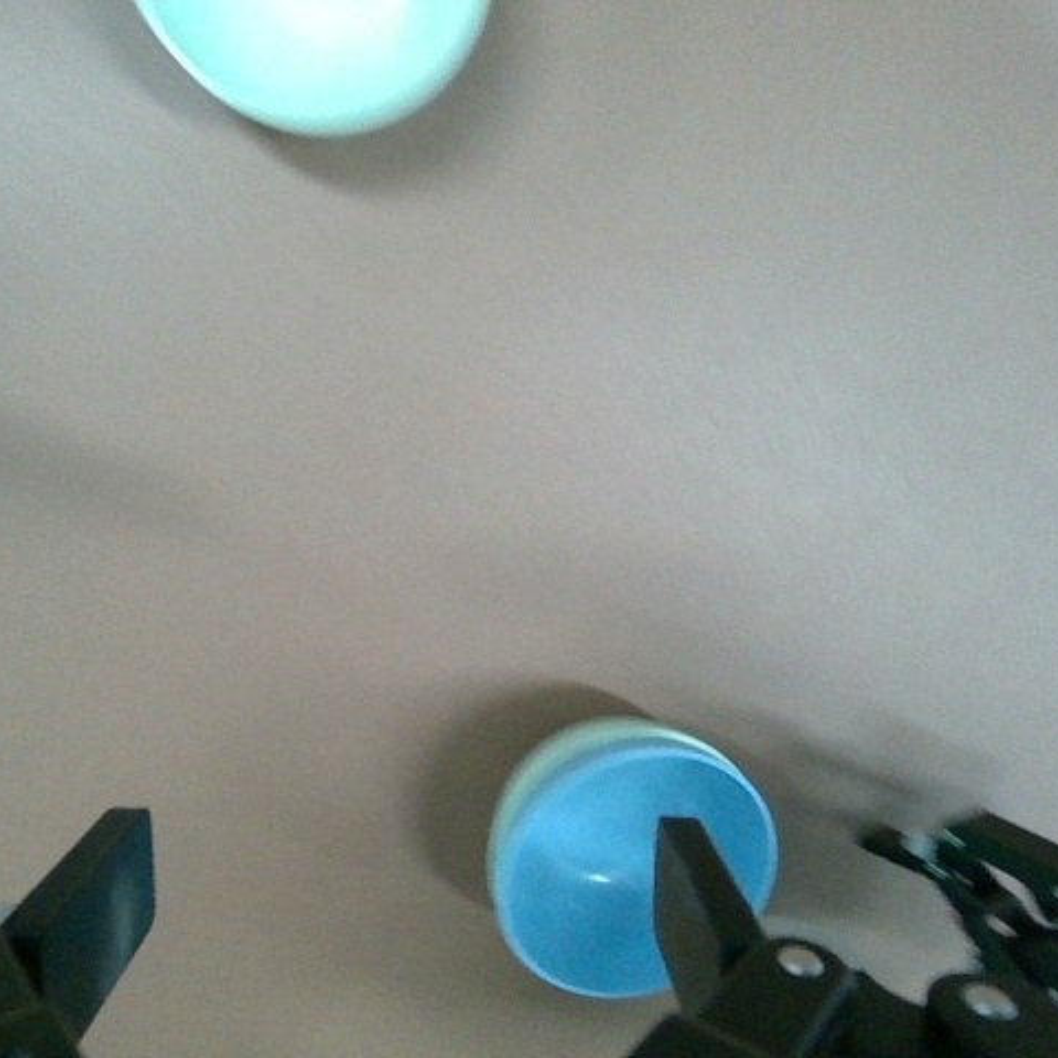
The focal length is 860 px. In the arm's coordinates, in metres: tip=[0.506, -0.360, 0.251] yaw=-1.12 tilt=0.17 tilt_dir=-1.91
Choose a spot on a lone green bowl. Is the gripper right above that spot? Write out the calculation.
Lone green bowl: at (318, 54)
Spot straight below the gripper: (373, 558)
Gap right in the picture ≈ -0.015 m
Gap up in the picture ≈ 0.219 m
Picture right, in the arm's axes = (cos(yaw), sin(yaw)) = (cos(-1.12), sin(-1.12)) = (0.436, -0.900)
Picture up, in the arm's axes = (-sin(yaw), cos(yaw)) = (0.900, 0.436)
Move = gap right · picture right + gap up · picture up = -0.015 · (0.436, -0.900) + 0.219 · (0.900, 0.436) = (0.191, 0.109) m
Goal = tip + move = (0.506, -0.360) + (0.191, 0.109) = (0.697, -0.251) m
Length of the move = √(0.191² + 0.109²) = 0.220 m
Lined up (within 0.02 m)? 0.220 ≥ 0.02, so no
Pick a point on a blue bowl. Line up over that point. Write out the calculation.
Blue bowl: at (618, 880)
Spot straight below the gripper: (373, 558)
Gap right in the picture ≈ 0.120 m
Gap up in the picture ≈ -0.178 m
Picture right, in the arm's axes = (cos(yaw), sin(yaw)) = (cos(-1.12), sin(-1.12)) = (0.436, -0.900)
Picture up, in the arm's axes = (-sin(yaw), cos(yaw)) = (0.900, 0.436)
Move = gap right · picture right + gap up · picture up = 0.120 · (0.436, -0.900) + (-0.178) · (0.900, 0.436) = (-0.108, -0.186) m
Goal = tip + move = (0.506, -0.360) + (-0.108, -0.186) = (0.398, -0.546) m
Length of the move = √((-0.108)² + (-0.186)²) = 0.215 m
Lined up before the move (within 0.02 m)? 0.215 ≥ 0.02, so no
